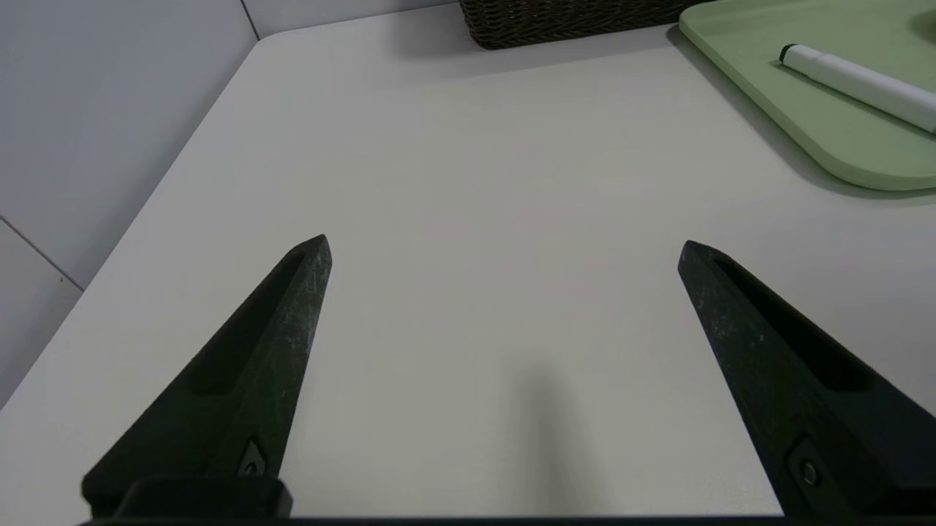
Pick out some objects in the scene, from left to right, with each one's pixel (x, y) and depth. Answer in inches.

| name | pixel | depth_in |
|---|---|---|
| green tray | [858, 143] | 10.3 |
| white marker | [915, 105] | 10.4 |

